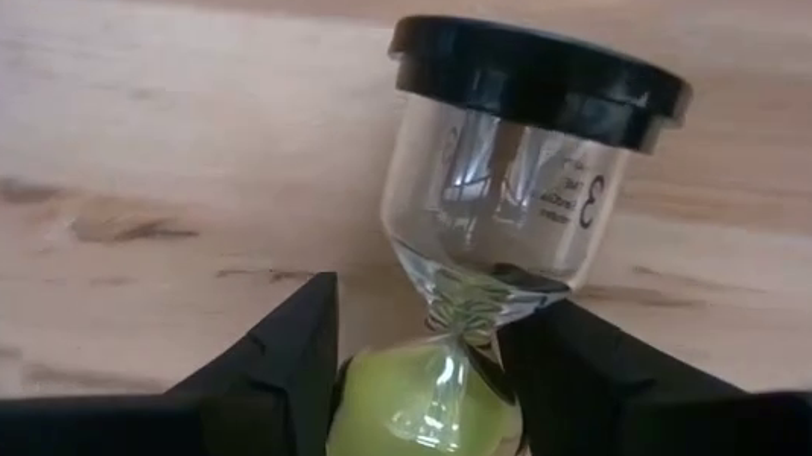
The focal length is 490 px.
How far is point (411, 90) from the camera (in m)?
0.073
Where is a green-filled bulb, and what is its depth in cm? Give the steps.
Location: (425, 424)
Edge pixels: (339, 407), (516, 407)
Span in pixels = 516 - 339 = 177 px
Real span ≈ 2.9 cm
Distance = focal length × real span / span in pixels = 490 × 2.9 / 177 = 8.0 cm
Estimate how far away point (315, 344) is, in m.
0.074
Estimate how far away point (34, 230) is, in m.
0.109
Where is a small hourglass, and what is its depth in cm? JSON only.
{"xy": [537, 105], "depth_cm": 6.4}
